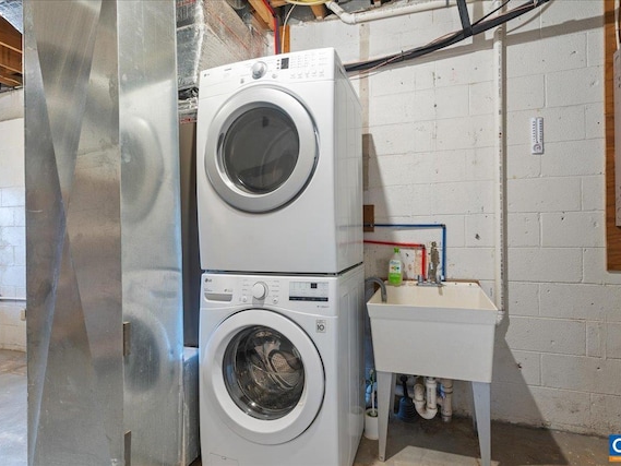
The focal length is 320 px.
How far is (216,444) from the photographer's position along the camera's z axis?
1420 millimetres

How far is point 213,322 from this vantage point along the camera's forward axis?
1419 millimetres

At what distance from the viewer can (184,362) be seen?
4.83ft

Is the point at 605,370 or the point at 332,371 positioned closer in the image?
the point at 332,371

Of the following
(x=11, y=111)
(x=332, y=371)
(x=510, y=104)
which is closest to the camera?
(x=332, y=371)

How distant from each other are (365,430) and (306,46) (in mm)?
2468

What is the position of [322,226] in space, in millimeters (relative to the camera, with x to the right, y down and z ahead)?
(52, -27, 1299)

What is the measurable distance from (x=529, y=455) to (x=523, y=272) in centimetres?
93

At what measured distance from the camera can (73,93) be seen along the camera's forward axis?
4.03 ft

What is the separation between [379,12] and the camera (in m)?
2.00

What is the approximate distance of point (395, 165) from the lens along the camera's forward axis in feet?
6.62

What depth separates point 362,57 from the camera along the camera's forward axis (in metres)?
2.09

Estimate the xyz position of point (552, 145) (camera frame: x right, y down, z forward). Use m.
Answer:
(1.37, -0.49, 1.73)

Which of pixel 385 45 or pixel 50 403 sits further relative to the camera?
pixel 385 45

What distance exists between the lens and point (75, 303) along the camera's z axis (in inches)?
49.1

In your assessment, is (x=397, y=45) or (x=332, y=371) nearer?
(x=332, y=371)

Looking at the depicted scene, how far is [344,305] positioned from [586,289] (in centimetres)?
141

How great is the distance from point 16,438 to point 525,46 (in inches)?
142

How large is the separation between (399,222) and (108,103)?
1588 millimetres

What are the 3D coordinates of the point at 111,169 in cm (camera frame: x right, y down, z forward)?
(-72, -23, 119)

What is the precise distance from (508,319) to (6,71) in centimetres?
458

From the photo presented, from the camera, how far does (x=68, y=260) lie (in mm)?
1259

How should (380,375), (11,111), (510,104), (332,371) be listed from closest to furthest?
(332,371) < (380,375) < (510,104) < (11,111)
